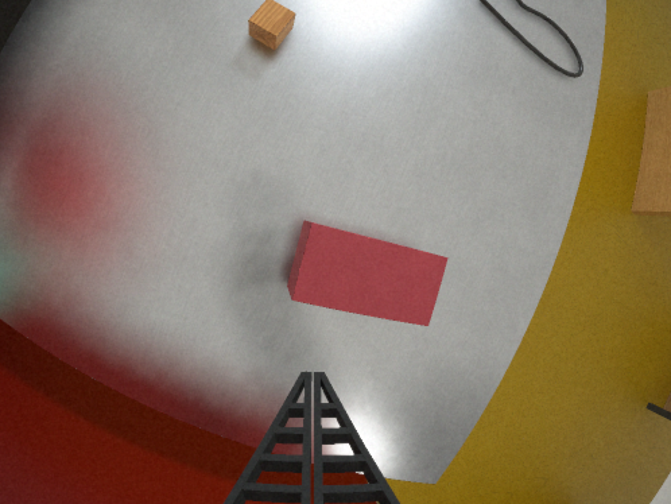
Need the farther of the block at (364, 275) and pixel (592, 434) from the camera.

Pixel (592, 434)

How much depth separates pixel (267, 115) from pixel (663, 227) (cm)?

~102.2 cm

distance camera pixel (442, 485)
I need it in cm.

~117.0 cm

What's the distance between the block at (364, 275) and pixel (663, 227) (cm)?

~200.3 cm

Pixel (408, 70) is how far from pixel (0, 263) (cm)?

~46.8 cm

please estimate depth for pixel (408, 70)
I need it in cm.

~31.7 cm

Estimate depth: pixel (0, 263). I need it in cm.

~25.3 cm

